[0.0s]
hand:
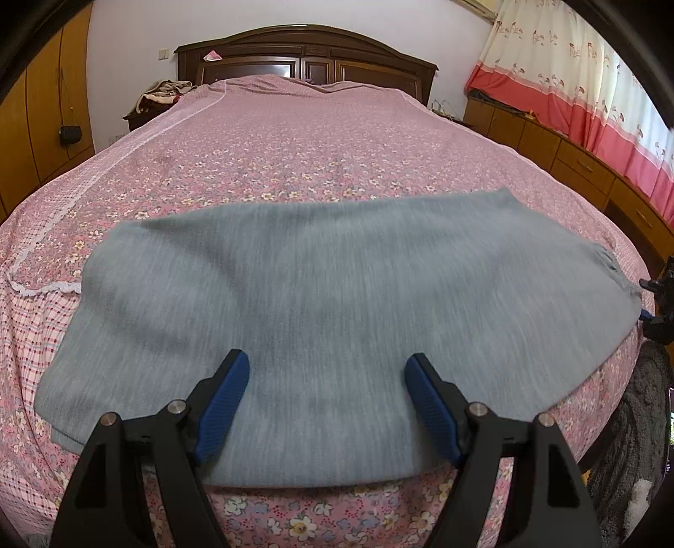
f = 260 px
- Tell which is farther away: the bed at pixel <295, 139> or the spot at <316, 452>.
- the bed at pixel <295, 139>
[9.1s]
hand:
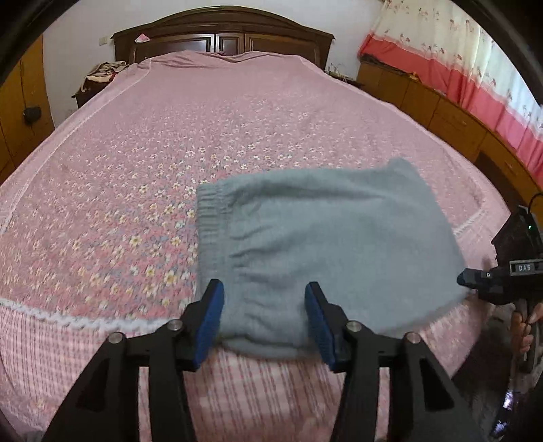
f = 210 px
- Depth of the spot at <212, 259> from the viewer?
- approximately 13.7 cm
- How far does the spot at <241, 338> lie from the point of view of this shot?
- approximately 11.4 cm
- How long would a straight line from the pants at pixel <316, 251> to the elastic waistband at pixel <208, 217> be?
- approximately 8.5 cm
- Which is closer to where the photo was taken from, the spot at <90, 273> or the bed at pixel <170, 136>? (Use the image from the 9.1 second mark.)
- the spot at <90, 273>
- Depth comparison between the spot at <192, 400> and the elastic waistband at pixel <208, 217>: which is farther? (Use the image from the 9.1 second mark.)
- the elastic waistband at pixel <208, 217>
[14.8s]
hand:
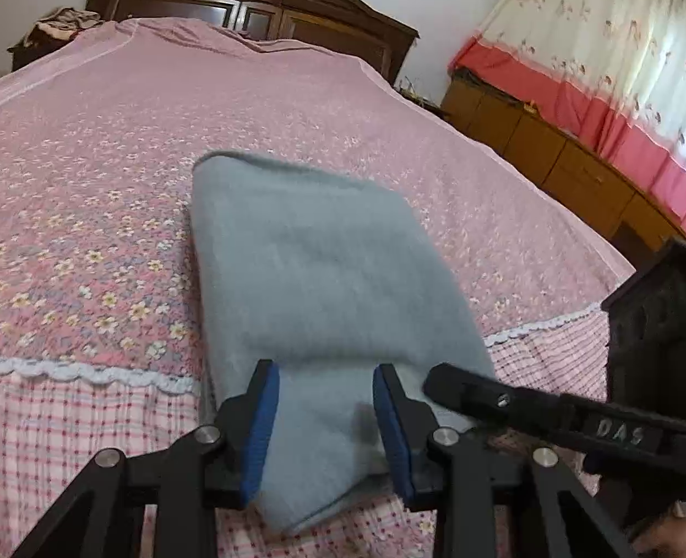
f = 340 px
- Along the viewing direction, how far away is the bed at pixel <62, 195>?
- approximately 17.8 cm
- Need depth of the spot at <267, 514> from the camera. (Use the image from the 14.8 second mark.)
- approximately 9.5 cm
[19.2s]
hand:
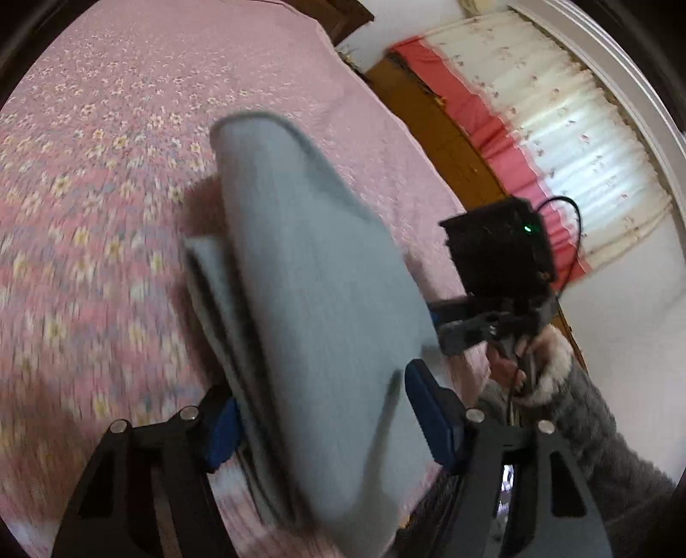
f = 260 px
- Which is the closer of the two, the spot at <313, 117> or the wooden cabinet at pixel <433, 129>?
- the spot at <313, 117>
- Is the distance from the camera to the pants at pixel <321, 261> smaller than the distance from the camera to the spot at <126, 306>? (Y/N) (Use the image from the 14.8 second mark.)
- N
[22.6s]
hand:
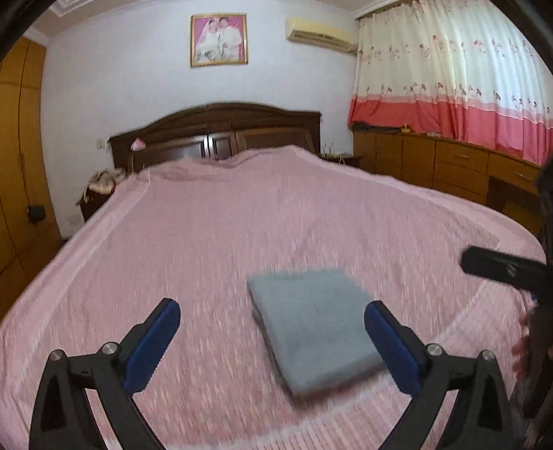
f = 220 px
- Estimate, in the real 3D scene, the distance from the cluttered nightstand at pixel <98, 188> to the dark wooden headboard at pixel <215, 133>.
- approximately 115.6 cm
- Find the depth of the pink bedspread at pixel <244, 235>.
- approximately 55.5 cm
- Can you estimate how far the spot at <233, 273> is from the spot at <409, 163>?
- approximately 223.1 cm
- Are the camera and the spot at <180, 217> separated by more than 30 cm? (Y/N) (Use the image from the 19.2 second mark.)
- N
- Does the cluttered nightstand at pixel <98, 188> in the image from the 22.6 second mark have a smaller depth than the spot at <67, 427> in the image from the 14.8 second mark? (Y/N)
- N
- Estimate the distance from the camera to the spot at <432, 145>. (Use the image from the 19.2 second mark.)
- approximately 183.7 cm
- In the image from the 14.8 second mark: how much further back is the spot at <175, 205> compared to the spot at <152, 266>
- approximately 4.7 cm
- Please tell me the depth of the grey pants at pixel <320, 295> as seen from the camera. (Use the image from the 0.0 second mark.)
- approximately 13.1 cm
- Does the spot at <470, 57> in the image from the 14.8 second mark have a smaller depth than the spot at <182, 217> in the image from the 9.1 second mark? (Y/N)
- N
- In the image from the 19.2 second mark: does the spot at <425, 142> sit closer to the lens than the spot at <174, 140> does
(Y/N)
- N
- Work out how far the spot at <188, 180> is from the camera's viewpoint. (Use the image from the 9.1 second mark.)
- approximately 19.4 cm
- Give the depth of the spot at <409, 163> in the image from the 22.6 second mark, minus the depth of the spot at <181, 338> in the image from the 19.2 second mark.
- 183.6 cm
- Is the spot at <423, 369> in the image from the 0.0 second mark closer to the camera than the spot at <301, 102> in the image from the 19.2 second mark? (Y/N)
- Y
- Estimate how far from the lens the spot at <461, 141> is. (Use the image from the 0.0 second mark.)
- approximately 55.0 cm
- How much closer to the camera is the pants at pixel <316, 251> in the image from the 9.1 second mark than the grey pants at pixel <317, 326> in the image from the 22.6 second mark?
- 8.6 cm
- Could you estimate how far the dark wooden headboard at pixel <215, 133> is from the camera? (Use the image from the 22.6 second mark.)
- approximately 192.5 cm
